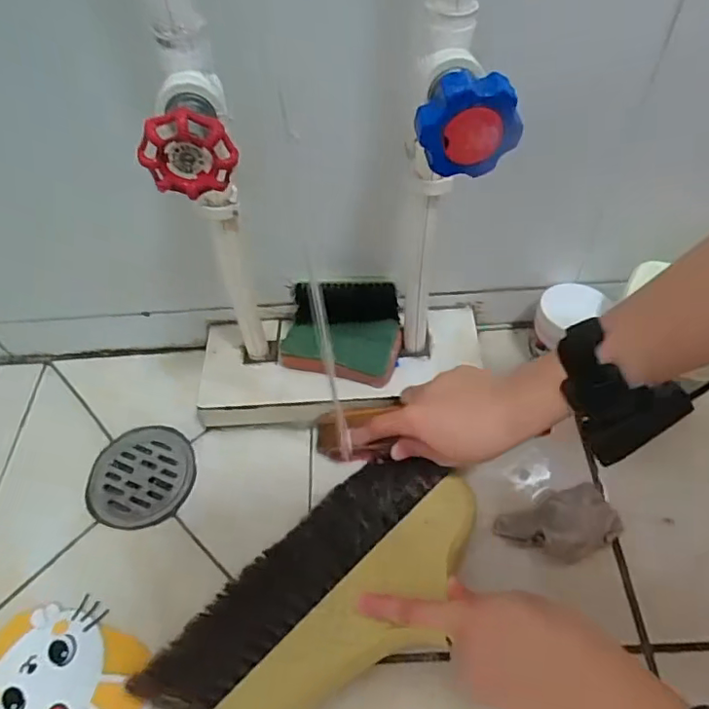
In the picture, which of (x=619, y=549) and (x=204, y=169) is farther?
(x=619, y=549)

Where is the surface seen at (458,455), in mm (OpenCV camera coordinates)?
(76, 74, 408)

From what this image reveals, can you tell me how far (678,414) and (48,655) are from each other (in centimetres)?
50.0

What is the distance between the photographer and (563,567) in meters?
0.45

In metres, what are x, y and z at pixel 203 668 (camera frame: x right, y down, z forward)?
(-0.109, 0.227, 0.400)

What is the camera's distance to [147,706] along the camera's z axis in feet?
1.34

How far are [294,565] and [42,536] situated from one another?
0.783ft

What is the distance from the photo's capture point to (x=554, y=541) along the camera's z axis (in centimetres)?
44.0

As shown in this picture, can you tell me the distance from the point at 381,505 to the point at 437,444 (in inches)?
3.48

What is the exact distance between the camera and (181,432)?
1.829 ft

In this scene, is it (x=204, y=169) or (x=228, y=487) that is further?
(x=228, y=487)

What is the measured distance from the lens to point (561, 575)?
444mm

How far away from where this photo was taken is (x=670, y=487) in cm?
47.6

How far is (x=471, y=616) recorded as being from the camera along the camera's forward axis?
356 millimetres

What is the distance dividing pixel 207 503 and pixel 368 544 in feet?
0.54

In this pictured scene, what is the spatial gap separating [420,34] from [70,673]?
0.51m

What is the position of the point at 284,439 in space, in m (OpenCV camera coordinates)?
(-0.067, 0.082, 0.536)

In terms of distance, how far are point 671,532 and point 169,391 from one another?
0.48 m

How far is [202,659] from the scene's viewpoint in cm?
40.4

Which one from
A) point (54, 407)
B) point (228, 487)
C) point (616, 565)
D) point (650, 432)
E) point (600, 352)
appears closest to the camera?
point (600, 352)

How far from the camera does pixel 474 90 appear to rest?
0.27 metres

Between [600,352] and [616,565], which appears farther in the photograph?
[616,565]

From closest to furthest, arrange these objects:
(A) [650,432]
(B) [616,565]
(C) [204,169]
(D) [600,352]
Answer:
(C) [204,169], (D) [600,352], (A) [650,432], (B) [616,565]
